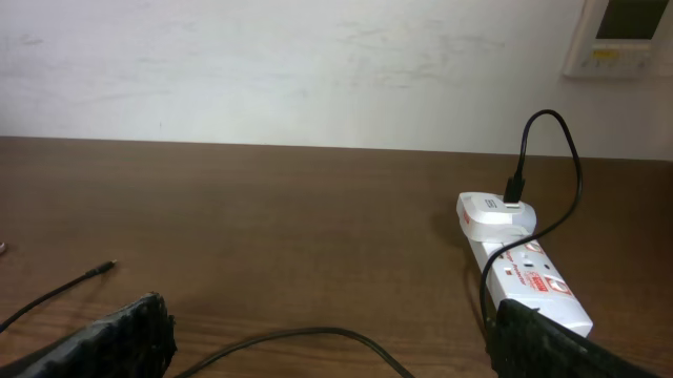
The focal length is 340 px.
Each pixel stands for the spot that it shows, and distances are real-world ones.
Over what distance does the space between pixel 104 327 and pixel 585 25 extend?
65.9cm

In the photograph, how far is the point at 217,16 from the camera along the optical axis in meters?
0.531

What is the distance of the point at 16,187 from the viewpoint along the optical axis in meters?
0.489

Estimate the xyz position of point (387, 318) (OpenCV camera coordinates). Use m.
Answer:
(0.047, 0.115, 0.300)

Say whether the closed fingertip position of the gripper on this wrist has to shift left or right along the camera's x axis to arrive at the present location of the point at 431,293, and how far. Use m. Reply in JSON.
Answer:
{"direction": "right", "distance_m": 0.094}

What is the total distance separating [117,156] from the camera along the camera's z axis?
22.94 inches

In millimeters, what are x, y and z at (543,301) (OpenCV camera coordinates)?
(174, 95, 281)

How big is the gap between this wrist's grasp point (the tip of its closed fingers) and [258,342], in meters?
0.212

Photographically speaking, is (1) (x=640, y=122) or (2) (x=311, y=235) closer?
(2) (x=311, y=235)

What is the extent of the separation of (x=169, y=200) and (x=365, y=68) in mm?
359

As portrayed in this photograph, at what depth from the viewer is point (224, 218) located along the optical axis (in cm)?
42.8

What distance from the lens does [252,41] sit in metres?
0.545

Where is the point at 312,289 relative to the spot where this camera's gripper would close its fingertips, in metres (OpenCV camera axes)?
(-0.020, 0.063, 0.233)

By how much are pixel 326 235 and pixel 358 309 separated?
0.112 m

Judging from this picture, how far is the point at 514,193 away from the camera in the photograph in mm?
349

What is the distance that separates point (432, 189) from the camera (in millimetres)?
501

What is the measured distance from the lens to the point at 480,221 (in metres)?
0.344

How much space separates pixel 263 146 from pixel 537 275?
0.476m

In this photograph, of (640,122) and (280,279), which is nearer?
(280,279)

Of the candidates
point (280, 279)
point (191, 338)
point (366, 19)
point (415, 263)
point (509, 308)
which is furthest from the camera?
point (366, 19)

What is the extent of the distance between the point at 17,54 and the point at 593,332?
2.905 ft

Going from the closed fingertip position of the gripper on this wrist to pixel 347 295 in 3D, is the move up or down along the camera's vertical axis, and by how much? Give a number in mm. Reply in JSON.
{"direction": "down", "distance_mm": 67}

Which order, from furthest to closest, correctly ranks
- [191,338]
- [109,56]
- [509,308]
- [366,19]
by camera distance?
[109,56] > [366,19] > [191,338] > [509,308]

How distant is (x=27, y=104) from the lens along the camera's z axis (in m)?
0.619

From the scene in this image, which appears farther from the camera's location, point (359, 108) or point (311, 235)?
point (359, 108)

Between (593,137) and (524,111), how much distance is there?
0.445 feet

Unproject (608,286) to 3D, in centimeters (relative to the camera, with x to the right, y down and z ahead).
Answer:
(27.3, 9.8, 33.6)
